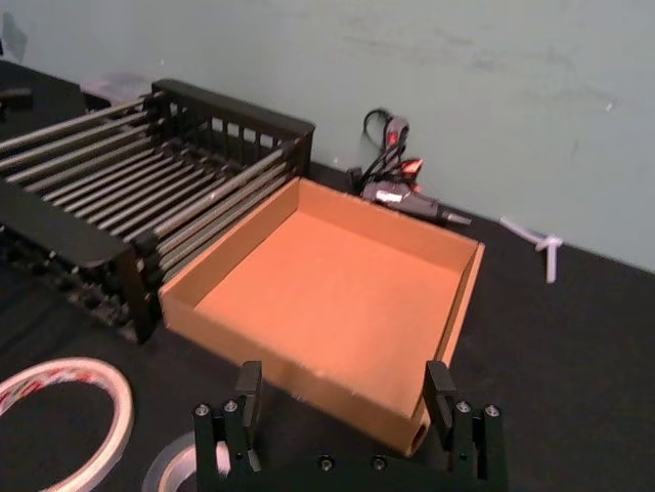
The depth of the brown box seen at (338, 298) is 35.1 cm.
Of the two, point (27, 130) and point (391, 175), the one nearest the camera is point (391, 175).
The actual distance between the brown box seen at (338, 298) and point (282, 314) is close to 5.1 cm.
Of point (527, 144) and point (159, 440), the more distant from the viewpoint is point (527, 144).
In camera coordinates, point (282, 314) has a depth of 33.1 cm.
Point (497, 224) sits 47.1 cm from the camera.
